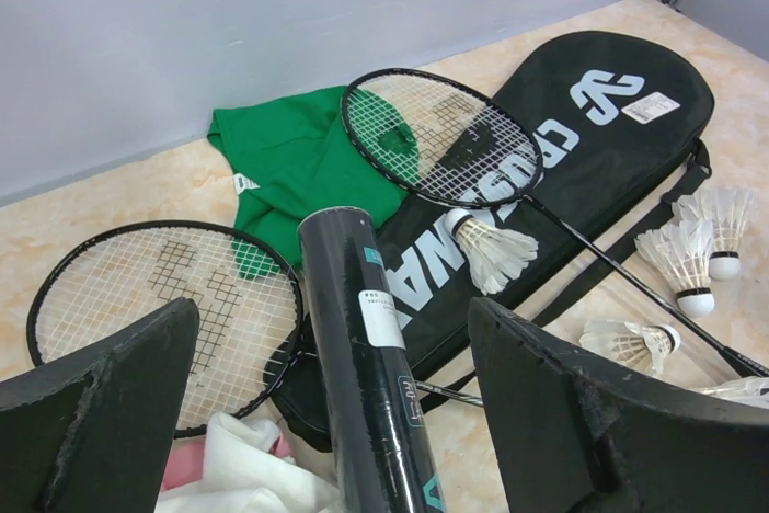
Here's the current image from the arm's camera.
For horizontal centring in the photo, must the white feather shuttlecock at [673, 247] travel left or right? -> Left.
Imagine someone sliding the white feather shuttlecock at [673, 247] over to the thin black racket at [431, 132]. Right or left, in the image? -> Left.
Looking at the picture, is the thin black racket at [431, 132] down or up from the white feather shuttlecock at [673, 247]? Just say which. -> Up.
